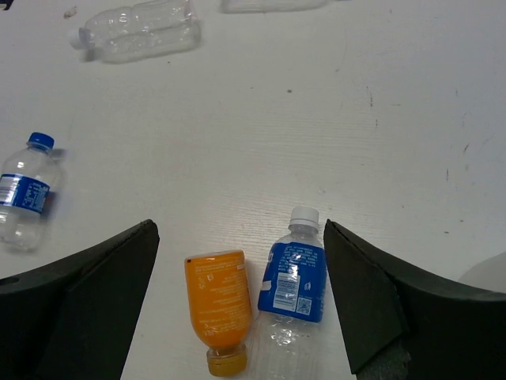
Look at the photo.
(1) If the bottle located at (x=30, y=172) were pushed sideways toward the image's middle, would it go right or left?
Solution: right
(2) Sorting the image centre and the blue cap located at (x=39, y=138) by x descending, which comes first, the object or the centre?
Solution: the centre
